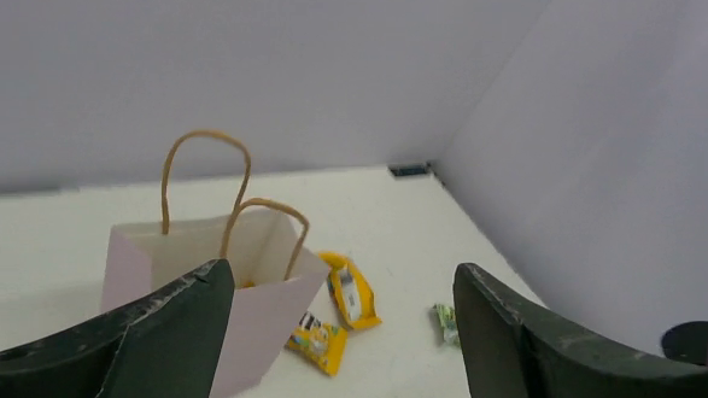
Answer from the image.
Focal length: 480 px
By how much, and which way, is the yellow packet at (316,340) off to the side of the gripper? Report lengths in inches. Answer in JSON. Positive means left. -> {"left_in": 1.8}
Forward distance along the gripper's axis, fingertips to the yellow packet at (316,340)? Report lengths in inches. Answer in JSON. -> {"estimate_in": 6.5}
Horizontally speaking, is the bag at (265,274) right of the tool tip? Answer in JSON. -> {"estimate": false}
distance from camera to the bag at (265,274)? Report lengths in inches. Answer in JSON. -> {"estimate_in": 17.7}
